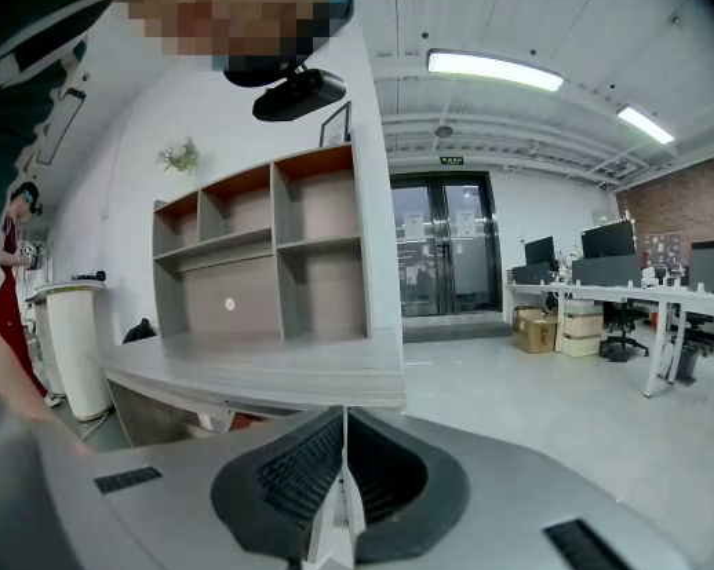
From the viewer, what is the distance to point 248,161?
847 millimetres

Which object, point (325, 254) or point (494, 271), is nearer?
point (325, 254)

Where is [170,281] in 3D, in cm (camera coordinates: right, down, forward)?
(-95.5, -3.2, 83.3)

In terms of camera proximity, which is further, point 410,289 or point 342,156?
point 410,289

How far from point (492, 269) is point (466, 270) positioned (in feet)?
2.069

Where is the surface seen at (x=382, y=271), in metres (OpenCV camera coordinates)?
(0.097, -0.050, 0.786)

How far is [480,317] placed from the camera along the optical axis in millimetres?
4046

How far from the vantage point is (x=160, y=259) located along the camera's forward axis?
2.538 ft

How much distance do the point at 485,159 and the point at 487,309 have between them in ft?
10.126

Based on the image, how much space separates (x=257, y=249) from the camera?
2.656 feet

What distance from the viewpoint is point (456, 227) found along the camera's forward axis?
13.222 ft

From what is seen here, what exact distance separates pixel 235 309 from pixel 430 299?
3.862 meters

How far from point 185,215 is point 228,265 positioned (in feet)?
1.388

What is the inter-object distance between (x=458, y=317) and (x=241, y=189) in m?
4.307

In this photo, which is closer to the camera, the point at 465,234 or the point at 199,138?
the point at 199,138

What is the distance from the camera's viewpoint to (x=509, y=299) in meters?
3.857

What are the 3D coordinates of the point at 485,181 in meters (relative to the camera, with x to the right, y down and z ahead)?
(2.812, -2.284, 3.935)

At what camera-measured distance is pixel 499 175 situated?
12.696 feet

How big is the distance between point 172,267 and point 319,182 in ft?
2.827

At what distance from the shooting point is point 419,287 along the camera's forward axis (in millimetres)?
4110

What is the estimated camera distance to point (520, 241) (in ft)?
12.715
